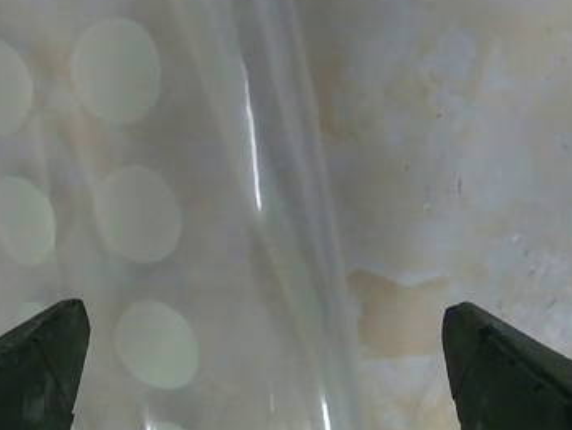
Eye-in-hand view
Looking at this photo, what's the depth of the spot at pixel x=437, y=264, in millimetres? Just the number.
197
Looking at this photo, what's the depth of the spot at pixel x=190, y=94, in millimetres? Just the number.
194
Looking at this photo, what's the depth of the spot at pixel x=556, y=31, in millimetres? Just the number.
182
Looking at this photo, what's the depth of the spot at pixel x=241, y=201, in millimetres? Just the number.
199
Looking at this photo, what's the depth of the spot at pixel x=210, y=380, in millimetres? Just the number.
210
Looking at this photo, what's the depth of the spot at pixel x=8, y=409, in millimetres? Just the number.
103
